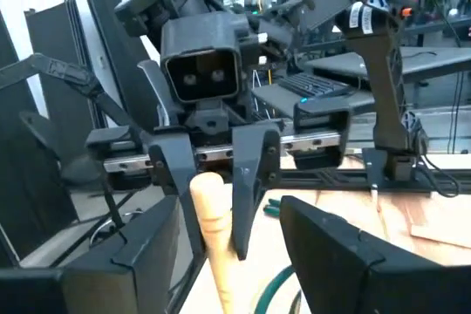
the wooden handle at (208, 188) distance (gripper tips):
3.3 cm
